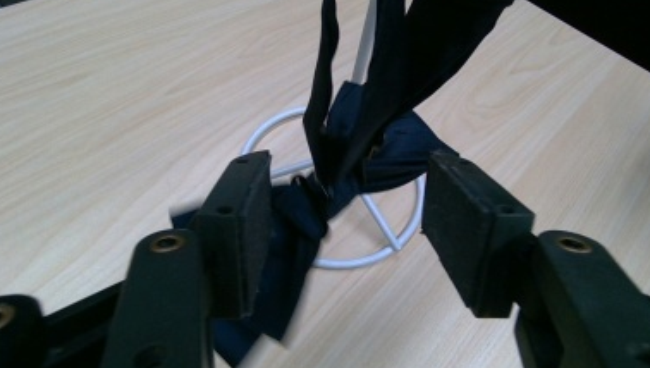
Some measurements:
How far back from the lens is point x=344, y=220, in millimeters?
258

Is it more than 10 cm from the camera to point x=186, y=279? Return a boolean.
false

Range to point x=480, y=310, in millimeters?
85

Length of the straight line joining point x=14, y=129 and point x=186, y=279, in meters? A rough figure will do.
0.28

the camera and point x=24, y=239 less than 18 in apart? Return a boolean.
true

